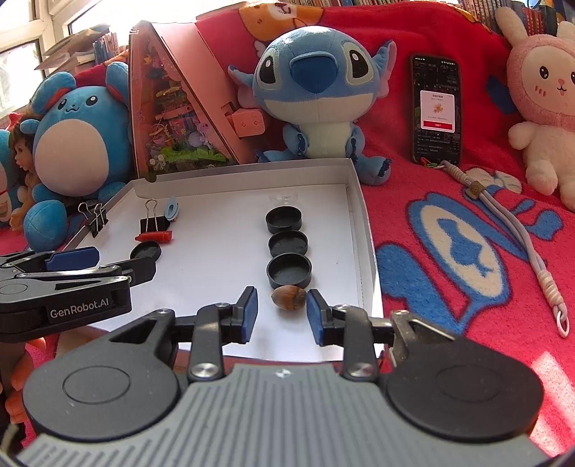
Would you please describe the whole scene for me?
A white tray or shallow box sits on a colourful patterned cloth, holding several small black round pieces, a small brown object and a few other little items. Plush toys, a dark remote-like device and a floral-patterned item are arranged behind and around it, with a pale cord lying on the right. Black gripper parts reach in from the left and bottom of the view.
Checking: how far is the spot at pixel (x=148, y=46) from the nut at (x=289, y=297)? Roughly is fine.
32 centimeters
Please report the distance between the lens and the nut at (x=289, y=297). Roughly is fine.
17 centimeters
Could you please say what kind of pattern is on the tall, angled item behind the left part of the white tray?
A floral, garden-like print.
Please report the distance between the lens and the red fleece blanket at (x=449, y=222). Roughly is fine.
23 centimeters
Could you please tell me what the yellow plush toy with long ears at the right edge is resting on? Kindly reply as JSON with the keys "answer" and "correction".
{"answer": "It is resting on the patterned cloth.", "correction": "The long-eared plush toy at the right edge is pink, not yellow."}
